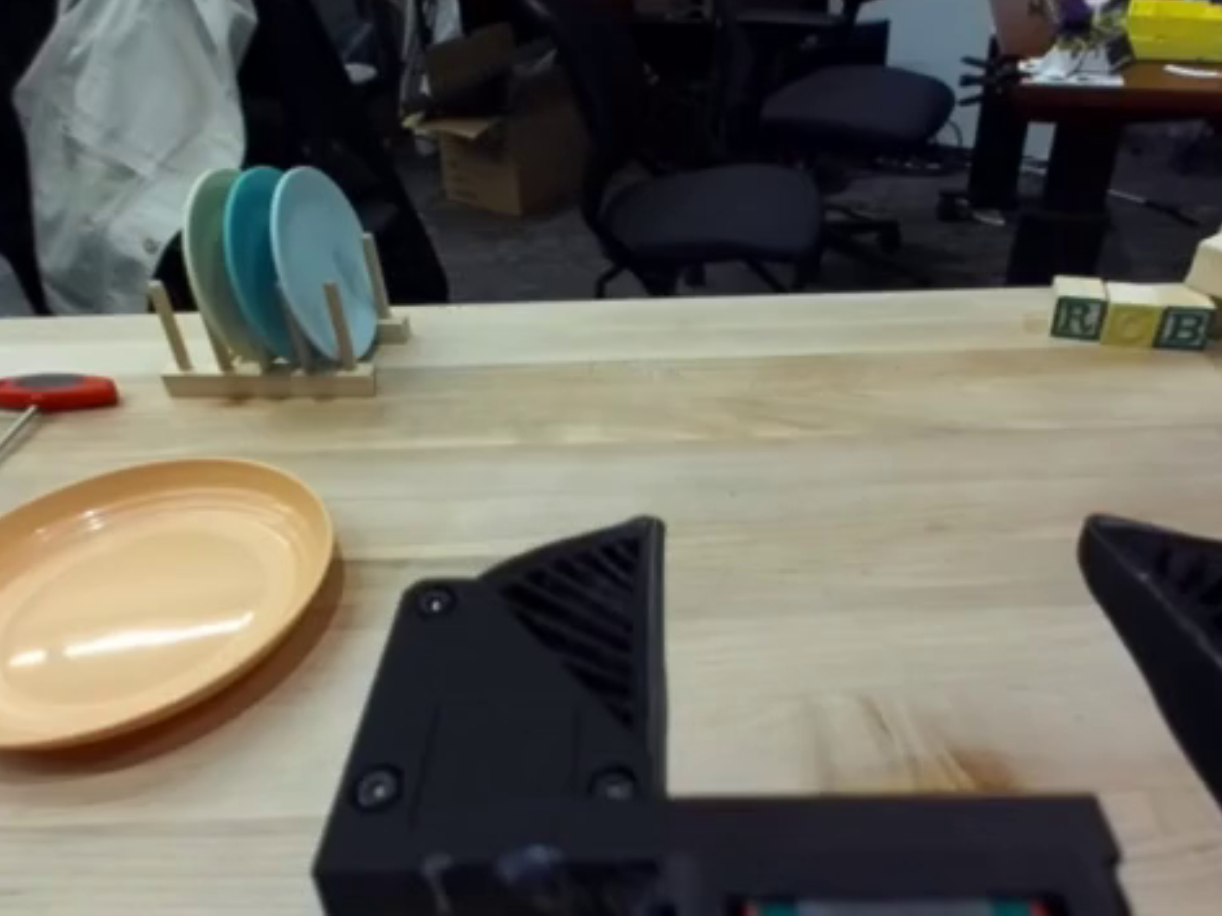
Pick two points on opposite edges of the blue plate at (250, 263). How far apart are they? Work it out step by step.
Actual size: about 10.2 cm
Edge pixels: (249, 170), (263, 341)
Size in the image = sqrt((263 - 249)^2 + (341 - 170)^2) = 172 px
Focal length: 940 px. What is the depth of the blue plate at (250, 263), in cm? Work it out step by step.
Depth = focal length * actual size / size in the image = 940 * 10.2 / 172 = 55.7 cm
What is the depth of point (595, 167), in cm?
179.1
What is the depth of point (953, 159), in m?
3.160
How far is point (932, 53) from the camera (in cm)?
278.8
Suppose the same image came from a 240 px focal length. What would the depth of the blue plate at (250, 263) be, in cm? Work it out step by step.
Depth = focal length * actual size / size in the image = 240 * 10.2 / 172 = 14.2 cm
